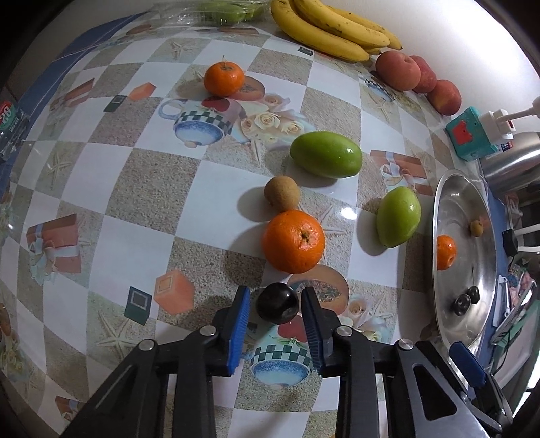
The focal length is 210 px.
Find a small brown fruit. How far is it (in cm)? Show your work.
Location: (282, 192)
Edges: (264, 196), (299, 190)
Apparent size = √((299 - 264)² + (196 - 190)²) = 36 px
Physical size ≈ 2.4 cm
Depth = focal length · physical size / apparent size = 210 · 2.4 / 36 = 14.0 cm
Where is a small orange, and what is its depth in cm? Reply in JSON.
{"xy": [447, 250], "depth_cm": 15.5}
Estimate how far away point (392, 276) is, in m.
0.167
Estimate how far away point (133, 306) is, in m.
0.120
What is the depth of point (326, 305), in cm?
15.0
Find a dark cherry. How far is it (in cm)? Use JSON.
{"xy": [278, 305], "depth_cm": 12.2}
